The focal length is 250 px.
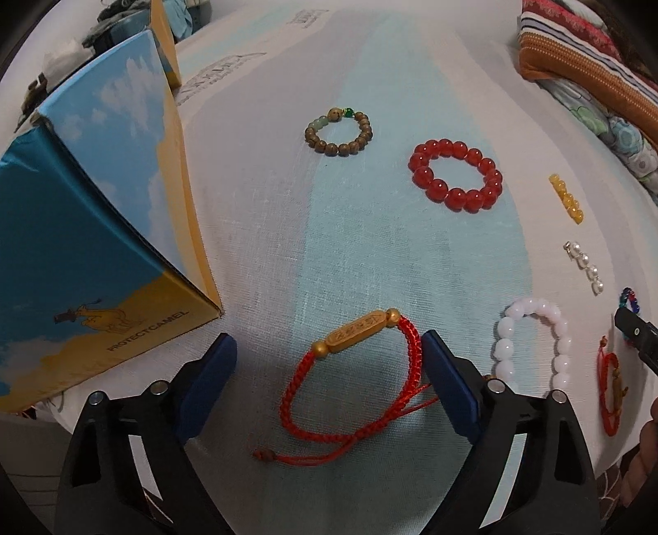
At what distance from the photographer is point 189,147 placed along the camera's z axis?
0.179m

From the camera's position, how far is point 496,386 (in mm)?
65

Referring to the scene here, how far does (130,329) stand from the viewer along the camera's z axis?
8.4 cm

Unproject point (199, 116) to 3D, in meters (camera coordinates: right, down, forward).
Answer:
(-0.132, -0.160, 0.202)

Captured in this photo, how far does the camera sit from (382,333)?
0.113 metres

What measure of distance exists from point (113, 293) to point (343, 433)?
10.6 cm

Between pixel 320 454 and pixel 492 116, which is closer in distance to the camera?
pixel 320 454

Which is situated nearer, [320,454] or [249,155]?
[320,454]

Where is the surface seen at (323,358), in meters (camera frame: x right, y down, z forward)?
(-0.002, 0.039, 0.108)

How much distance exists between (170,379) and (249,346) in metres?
0.049

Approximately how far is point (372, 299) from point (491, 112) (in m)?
0.303

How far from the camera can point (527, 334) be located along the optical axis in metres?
0.108

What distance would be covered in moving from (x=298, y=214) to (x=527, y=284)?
148 mm

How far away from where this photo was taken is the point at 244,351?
11.0 cm

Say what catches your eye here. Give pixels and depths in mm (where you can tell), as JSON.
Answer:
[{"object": "red cord bracelet", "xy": [354, 371]}, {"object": "bedsheet", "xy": [370, 231], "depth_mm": 136}]

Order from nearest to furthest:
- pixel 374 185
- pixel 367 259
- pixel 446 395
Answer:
1. pixel 446 395
2. pixel 367 259
3. pixel 374 185

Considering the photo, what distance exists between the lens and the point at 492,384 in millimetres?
66

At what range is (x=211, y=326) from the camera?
0.380 ft
